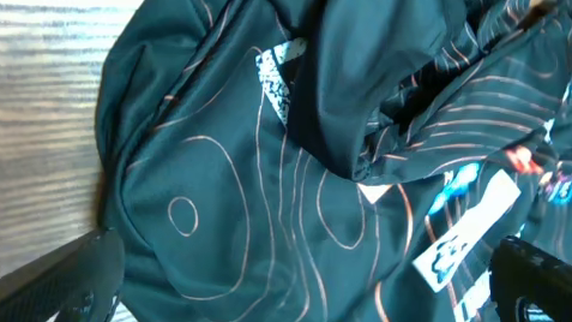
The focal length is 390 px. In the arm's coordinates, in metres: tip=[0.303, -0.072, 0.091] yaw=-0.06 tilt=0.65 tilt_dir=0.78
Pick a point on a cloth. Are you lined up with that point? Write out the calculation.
Cloth: at (344, 78)
Spot straight below the gripper: (224, 192)
Gap right in the image ≈ 0.053 m
Gap up in the image ≈ 0.049 m
Image right, in the arm's axes = (cos(yaw), sin(yaw)) = (cos(-0.06), sin(-0.06)) = (0.998, -0.060)
Image up, in the arm's axes = (-sin(yaw), cos(yaw)) = (0.060, 0.998)
Move = gap right * image right + gap up * image up = 0.053 * (0.998, -0.060) + 0.049 * (0.060, 0.998) = (0.056, 0.046) m
Goal = tip + move = (0.303, -0.072) + (0.056, 0.046) = (0.359, -0.026) m
Distance to move = sqrt(0.056^2 + 0.046^2) = 0.072 m
Lined up (within 0.02 m)? 0.072 >= 0.02, so no
